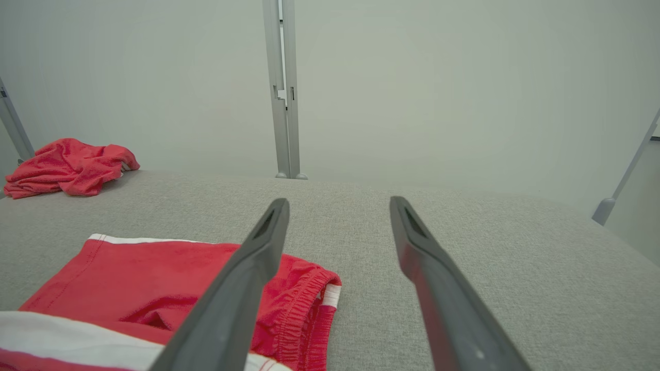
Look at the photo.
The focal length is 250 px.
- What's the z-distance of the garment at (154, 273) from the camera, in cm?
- 25.6 centimeters
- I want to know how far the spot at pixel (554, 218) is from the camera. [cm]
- 39.2 centimeters
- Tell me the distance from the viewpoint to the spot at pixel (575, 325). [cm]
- 22.2 centimeters
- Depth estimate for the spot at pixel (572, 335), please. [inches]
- 8.4 inches
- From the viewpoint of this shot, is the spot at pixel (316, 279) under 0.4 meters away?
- yes
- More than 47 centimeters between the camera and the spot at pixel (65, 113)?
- yes
